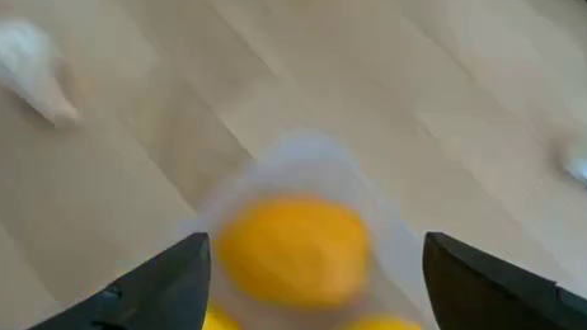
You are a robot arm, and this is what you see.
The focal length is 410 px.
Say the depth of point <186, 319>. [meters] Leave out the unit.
0.084

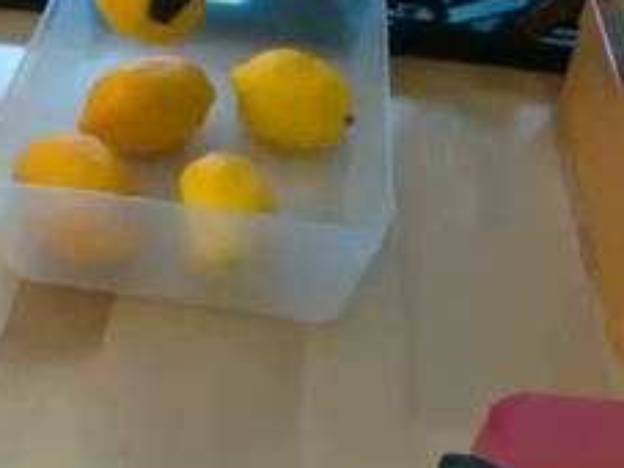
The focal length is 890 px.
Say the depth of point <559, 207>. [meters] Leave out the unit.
0.527

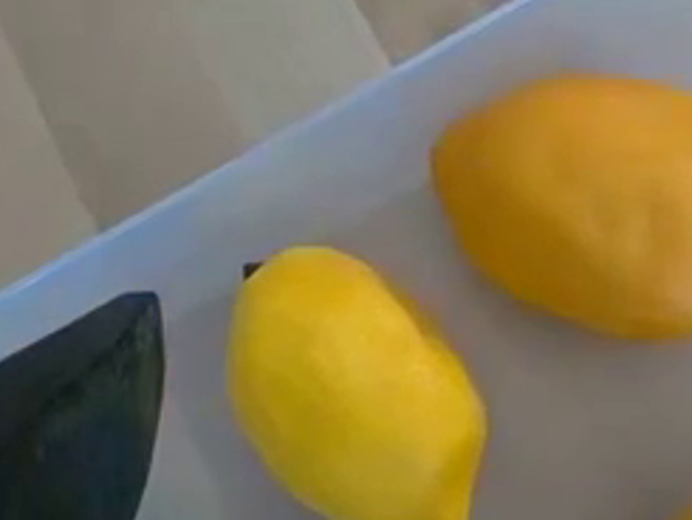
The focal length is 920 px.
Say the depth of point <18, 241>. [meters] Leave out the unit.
0.259

